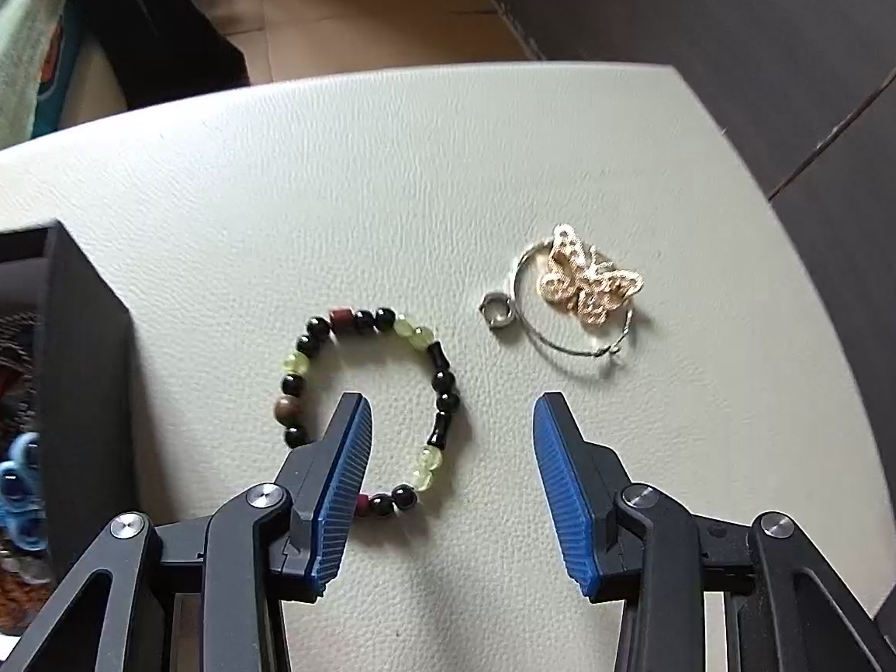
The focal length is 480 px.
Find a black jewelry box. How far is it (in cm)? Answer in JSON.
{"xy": [94, 391], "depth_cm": 10.0}
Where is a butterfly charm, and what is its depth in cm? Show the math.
Position in the image: (576, 278)
Endpoints: (548, 256), (621, 307)
Size in the image = sqrt((621 - 548)^2 + (307 - 256)^2) = 89 px
Actual size ≈ 3.5 cm
Distance = focal length * actual size / size in the image = 480 * 3.5 / 89 = 18.9 cm
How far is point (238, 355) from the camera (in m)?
0.143
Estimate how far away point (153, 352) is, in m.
0.135
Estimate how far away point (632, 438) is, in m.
0.157
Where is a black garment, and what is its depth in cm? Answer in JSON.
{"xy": [154, 30], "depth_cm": 47.7}
